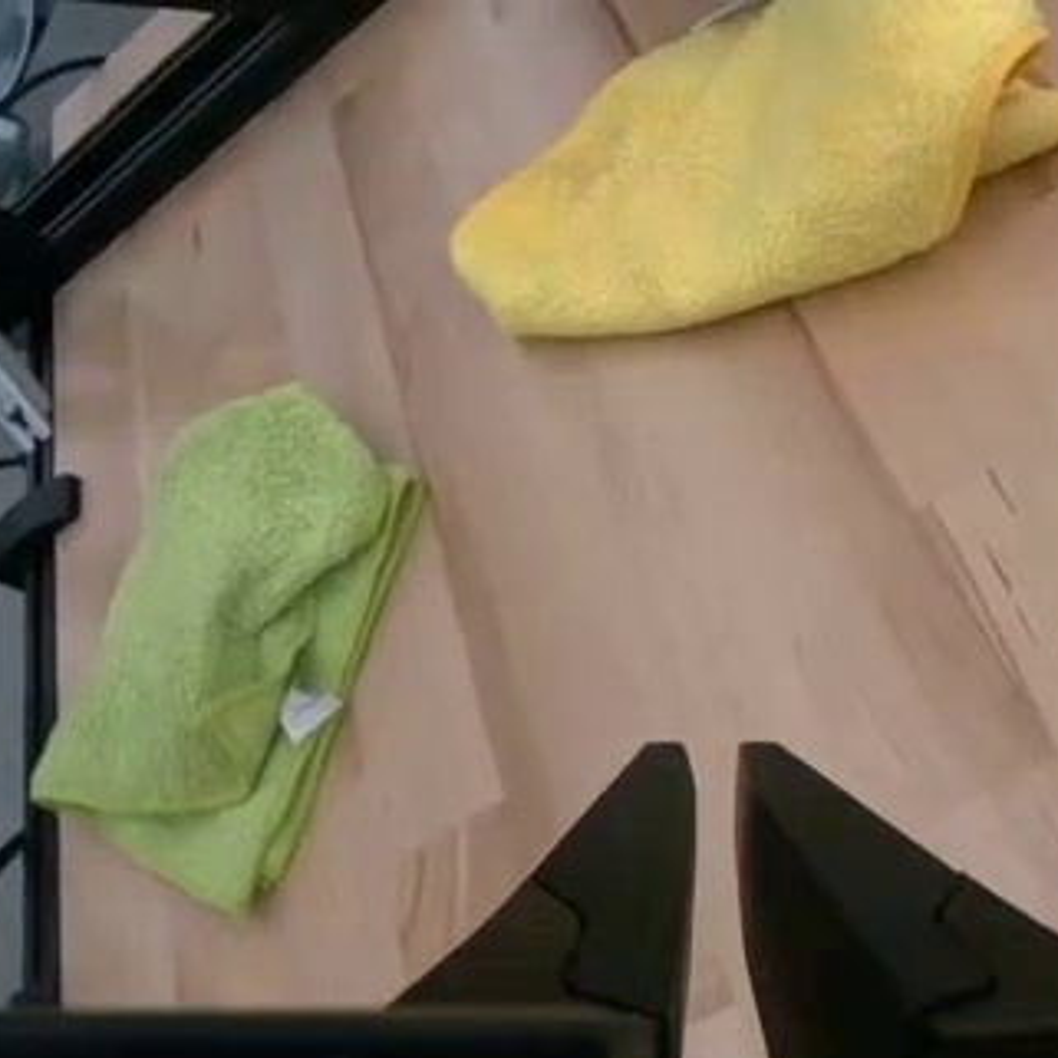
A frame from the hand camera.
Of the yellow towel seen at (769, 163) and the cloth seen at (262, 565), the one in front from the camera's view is the yellow towel.
